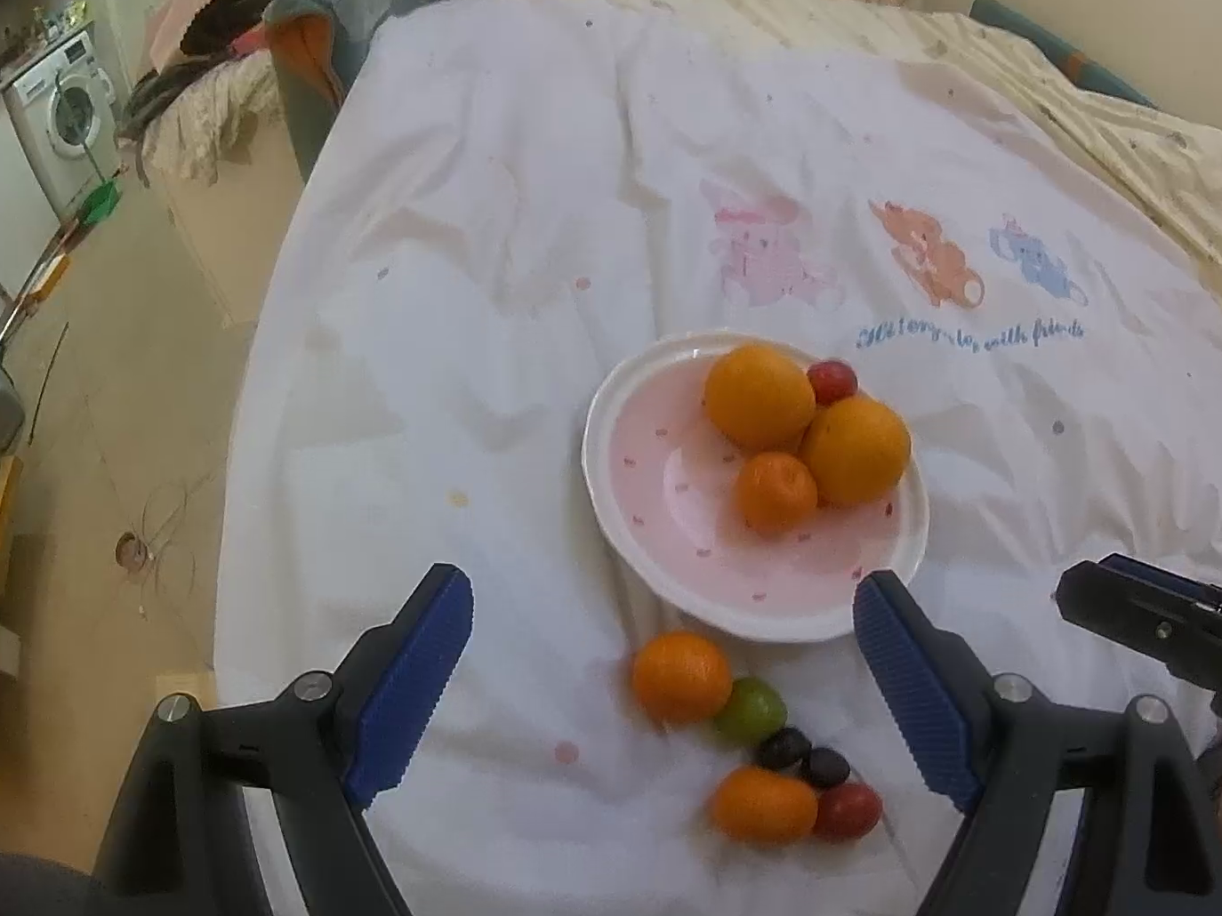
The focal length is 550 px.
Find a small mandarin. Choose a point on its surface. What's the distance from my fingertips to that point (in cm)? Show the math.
Where the fingertips would meet: at (661, 570), depth ≈ 13.1 cm
Small mandarin: at (776, 491), depth ≈ 27.0 cm
Ahead = object depth - fingertip depth = 27.0 - 13.1 = 13.9 cm
Right of the fingertips ≈ 5.8 cm
Down from the fingertips ≈ -0.3 cm
Straight-line distance = sqrt(ahead^2 + right^2 + down^2) = sqrt(13.9^2 + 5.8^2 + (-0.3)^2) = 15.1 cm
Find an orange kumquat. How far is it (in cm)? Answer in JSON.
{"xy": [763, 805], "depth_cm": 17.7}
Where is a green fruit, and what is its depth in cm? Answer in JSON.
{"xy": [752, 709], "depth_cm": 21.5}
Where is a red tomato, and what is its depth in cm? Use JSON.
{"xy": [832, 382], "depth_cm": 31.0}
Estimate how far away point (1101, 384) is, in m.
0.365
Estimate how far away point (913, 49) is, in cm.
83.3
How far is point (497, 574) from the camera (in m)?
0.235
